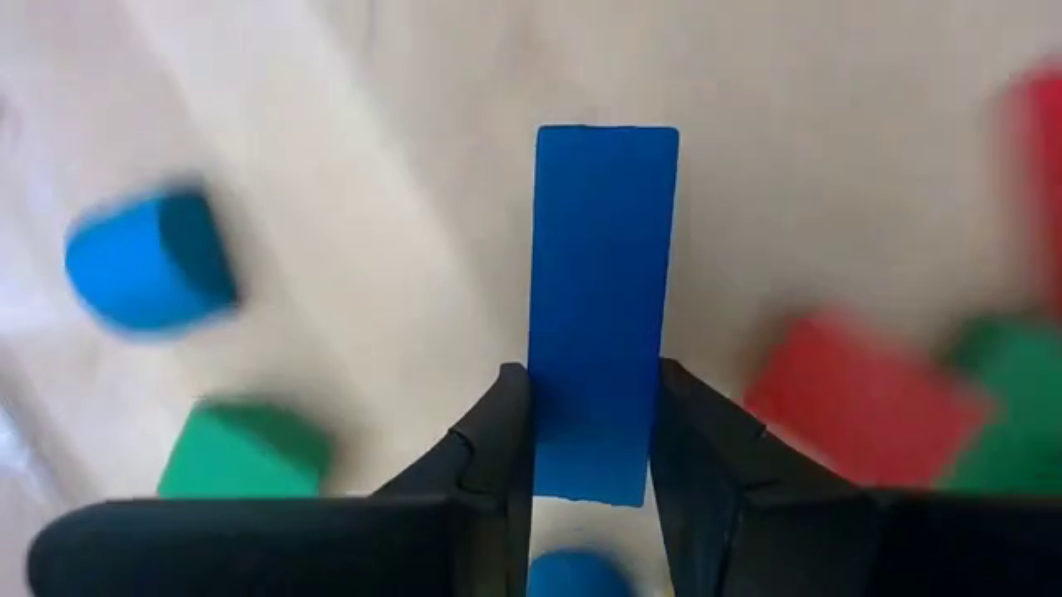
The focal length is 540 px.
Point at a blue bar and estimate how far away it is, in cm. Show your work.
Location: (601, 299)
Edges: (586, 502), (608, 126)
Span in pixels = sqrt((608 - 586)^2 + (502 - 126)^2) = 377 px
Physical span ≈ 6.9 cm
Distance = focal length * physical span / span in pixels = 540 * 6.9 / 377 = 9.9 cm
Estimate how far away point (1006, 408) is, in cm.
11.1
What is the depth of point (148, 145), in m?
0.149
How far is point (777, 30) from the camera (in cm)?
12.3
